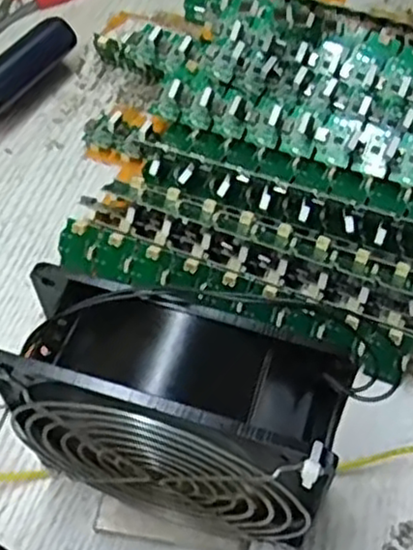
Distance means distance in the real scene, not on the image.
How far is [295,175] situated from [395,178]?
56 mm

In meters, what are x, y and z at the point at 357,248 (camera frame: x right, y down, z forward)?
(0.081, -0.014, 0.377)

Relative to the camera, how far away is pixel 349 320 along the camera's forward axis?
36.3 centimetres

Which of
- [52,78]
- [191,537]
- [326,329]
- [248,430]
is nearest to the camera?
[248,430]

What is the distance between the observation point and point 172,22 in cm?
51.8

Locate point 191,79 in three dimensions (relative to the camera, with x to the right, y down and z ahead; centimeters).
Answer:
(-1.0, -12.1, 43.1)

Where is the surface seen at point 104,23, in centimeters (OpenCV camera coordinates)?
(-7.7, -18.9, 52.3)

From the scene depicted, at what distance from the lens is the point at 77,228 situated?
38.9cm

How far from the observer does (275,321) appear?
37.3cm

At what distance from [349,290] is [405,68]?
0.142 m

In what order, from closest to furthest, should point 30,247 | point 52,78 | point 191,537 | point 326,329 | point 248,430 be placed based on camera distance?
1. point 248,430
2. point 191,537
3. point 326,329
4. point 30,247
5. point 52,78

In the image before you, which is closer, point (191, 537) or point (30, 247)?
point (191, 537)

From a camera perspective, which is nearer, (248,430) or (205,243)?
(248,430)

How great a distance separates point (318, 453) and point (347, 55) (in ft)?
0.904

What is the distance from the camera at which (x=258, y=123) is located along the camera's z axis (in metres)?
0.407

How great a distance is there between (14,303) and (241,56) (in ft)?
0.642

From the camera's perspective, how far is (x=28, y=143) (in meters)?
0.458

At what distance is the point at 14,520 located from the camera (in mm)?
337

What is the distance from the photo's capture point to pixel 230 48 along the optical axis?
0.421 m

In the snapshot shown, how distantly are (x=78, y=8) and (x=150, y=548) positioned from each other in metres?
0.391

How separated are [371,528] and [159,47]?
11.96 inches

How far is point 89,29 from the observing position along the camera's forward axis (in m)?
0.523
